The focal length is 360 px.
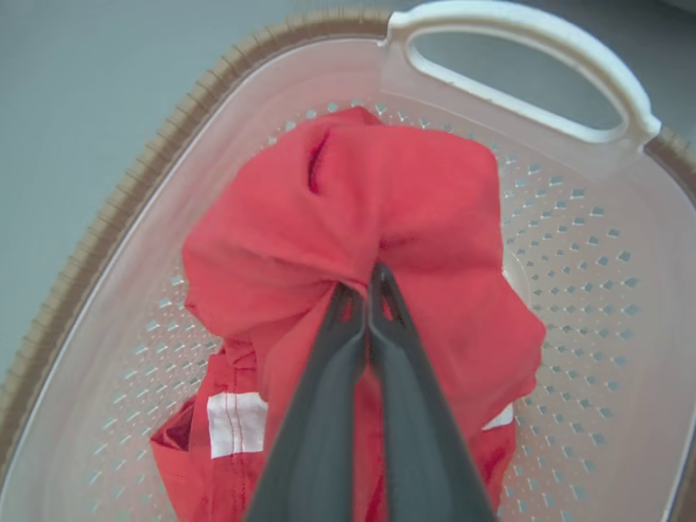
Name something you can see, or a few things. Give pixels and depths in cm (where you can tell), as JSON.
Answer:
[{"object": "red clothing", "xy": [412, 182]}, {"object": "basket", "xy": [601, 254], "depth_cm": 17.2}]

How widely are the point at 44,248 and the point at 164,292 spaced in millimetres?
228

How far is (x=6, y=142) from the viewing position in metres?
0.356

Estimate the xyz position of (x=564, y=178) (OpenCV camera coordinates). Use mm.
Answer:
(109, -42, 169)

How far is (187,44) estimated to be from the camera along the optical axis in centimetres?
35.2

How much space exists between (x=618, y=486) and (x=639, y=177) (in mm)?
127

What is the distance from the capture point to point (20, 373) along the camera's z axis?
14.5 centimetres

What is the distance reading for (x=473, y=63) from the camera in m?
0.316

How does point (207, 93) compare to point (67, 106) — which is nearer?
point (207, 93)

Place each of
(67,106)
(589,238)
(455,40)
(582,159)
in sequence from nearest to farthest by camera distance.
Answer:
(582,159) < (589,238) < (455,40) < (67,106)

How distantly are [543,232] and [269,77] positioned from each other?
0.578 feet

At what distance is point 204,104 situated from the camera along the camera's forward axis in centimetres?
15.6

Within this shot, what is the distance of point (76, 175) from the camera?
1.123ft

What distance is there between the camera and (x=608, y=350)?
16.0 cm

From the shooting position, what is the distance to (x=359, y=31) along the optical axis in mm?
154

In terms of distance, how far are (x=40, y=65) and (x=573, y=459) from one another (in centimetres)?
55.1

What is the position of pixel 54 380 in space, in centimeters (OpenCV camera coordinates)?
(-12.6, 5.1, 15.9)

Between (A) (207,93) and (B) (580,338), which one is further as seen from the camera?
(B) (580,338)
